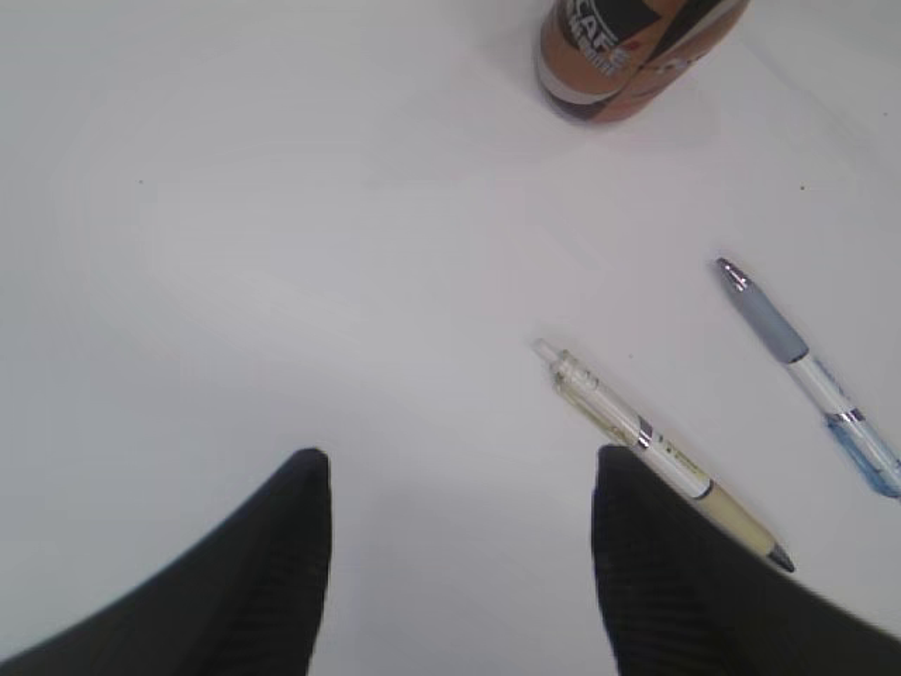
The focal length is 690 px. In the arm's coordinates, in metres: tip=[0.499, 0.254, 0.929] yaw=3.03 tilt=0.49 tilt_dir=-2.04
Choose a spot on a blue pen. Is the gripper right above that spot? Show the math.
Blue pen: at (877, 461)
Spot straight below the gripper: (382, 425)
Gap right in the image ≈ 0.223 m
Gap up in the image ≈ -0.015 m
Image right, in the arm's axes = (cos(yaw), sin(yaw)) = (cos(3.03), sin(3.03)) = (-0.994, 0.111)
Image up, in the arm's axes = (-sin(yaw), cos(yaw)) = (-0.111, -0.994)
Move = gap right × image right + gap up × image up = 0.223 × (-0.994, 0.111) + (-0.015) × (-0.111, -0.994) = (-0.220, 0.040) m
New position = tip + move = (0.499, 0.254) + (-0.220, 0.040) = (0.279, 0.294) m
Distance to move = √((-0.220)² + 0.040²) = 0.224 m
Lined up (within 0.02 m)? 0.224 ≥ 0.02, so no
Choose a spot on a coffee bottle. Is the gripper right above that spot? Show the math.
Coffee bottle: at (611, 52)
Spot straight below the gripper: (382, 425)
Gap right in the image ≈ 0.074 m
Gap up in the image ≈ 0.137 m
Image right, in the arm's axes = (cos(yaw), sin(yaw)) = (cos(3.03), sin(3.03)) = (-0.994, 0.111)
Image up, in the arm's axes = (-sin(yaw), cos(yaw)) = (-0.111, -0.994)
Move = gap right × image right + gap up × image up = 0.074 × (-0.994, 0.111) + 0.137 × (-0.111, -0.994) = (-0.089, -0.128) m
New position = tip + move = (0.499, 0.254) + (-0.089, -0.128) = (0.410, 0.126) m
Distance to move = √((-0.089)² + (-0.128)²) = 0.156 m
Lined up (within 0.02 m)? 0.156 ≥ 0.02, so no
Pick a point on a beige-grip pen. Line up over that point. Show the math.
Beige-grip pen: at (577, 383)
Spot straight below the gripper: (382, 425)
Gap right in the image ≈ 0.081 m
Gap up in the image ≈ 0.018 m
Image right, in the arm's axes = (cos(yaw), sin(yaw)) = (cos(3.03), sin(3.03)) = (-0.994, 0.111)
Image up, in the arm's axes = (-sin(yaw), cos(yaw)) = (-0.111, -0.994)
Move = gap right × image right + gap up × image up = 0.081 × (-0.994, 0.111) + 0.018 × (-0.111, -0.994) = (-0.083, -0.009) m
New position = tip + move = (0.499, 0.254) + (-0.083, -0.009) = (0.416, 0.245) m
Distance to move = √((-0.083)² + (-0.009)²) = 0.083 m
Already lined up (within 0.02 m)? 0.083 ≥ 0.02, so no
